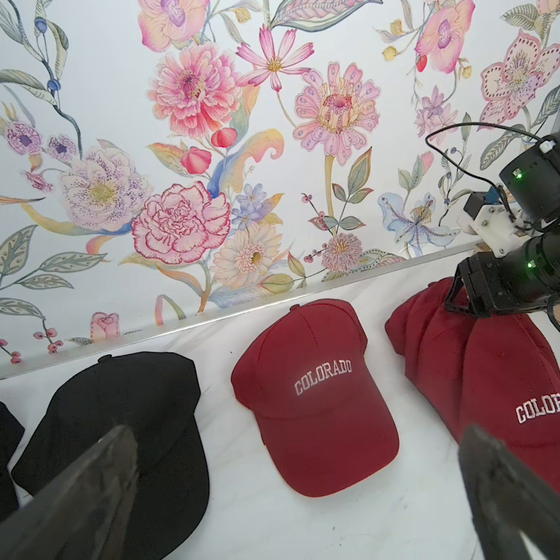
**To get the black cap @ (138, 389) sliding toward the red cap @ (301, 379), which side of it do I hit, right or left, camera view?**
left

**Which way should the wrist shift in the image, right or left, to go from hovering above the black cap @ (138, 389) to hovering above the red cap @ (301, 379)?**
right

